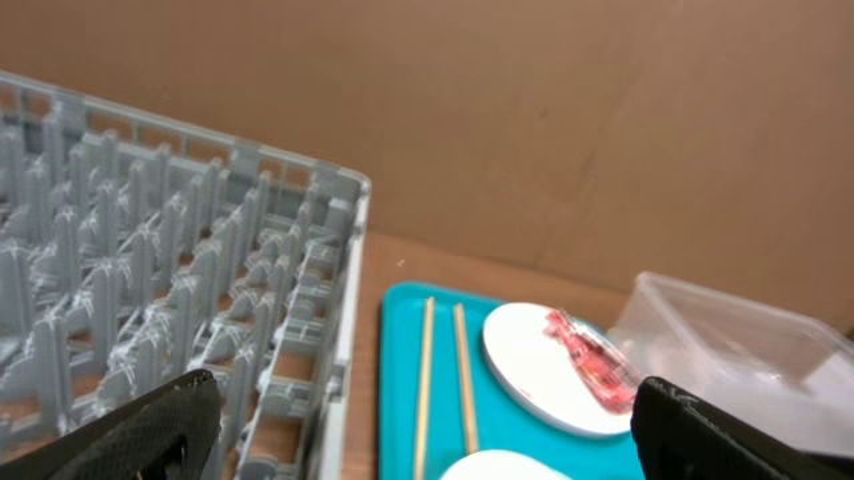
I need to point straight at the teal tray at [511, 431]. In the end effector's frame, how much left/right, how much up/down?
The alignment correction needed for the teal tray at [511, 431] in the gripper frame is 0.075 meters to the right and 0.252 meters down.
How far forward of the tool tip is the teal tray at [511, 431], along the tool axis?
Around 0.203 meters to go.
